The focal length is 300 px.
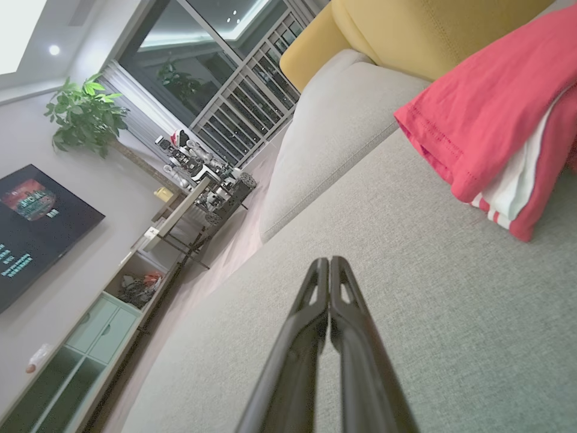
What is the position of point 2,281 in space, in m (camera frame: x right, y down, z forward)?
(-1.862, 0.426, 2.092)

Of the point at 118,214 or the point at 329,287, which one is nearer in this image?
the point at 329,287

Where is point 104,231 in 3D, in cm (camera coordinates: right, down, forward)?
(-164.6, 13.3, 287.0)

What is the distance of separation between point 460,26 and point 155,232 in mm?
2371

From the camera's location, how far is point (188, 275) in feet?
9.089

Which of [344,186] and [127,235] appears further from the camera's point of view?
[127,235]

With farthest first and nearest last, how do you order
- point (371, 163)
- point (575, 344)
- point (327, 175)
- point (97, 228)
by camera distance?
point (97, 228) > point (327, 175) > point (371, 163) > point (575, 344)

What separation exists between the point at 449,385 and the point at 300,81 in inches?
108.76

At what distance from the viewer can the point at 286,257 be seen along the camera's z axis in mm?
412

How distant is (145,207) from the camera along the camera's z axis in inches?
131.65

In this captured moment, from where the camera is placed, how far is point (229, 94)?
372.9cm

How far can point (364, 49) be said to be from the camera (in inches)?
62.13

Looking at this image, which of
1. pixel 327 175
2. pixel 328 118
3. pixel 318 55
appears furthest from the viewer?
pixel 318 55

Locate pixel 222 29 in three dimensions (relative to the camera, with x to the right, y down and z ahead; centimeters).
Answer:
(-75.0, -213.7, 346.1)

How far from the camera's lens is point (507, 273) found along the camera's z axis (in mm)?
163

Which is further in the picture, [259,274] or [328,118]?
[328,118]

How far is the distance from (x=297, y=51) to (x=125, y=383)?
276.8 centimetres

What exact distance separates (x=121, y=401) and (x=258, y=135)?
3.051m

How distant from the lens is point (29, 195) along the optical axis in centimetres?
254.8

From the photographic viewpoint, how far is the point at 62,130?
3117 millimetres

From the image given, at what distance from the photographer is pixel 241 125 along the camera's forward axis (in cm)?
391.4

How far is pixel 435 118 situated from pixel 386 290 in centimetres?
14.8

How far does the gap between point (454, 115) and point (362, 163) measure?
0.754 feet
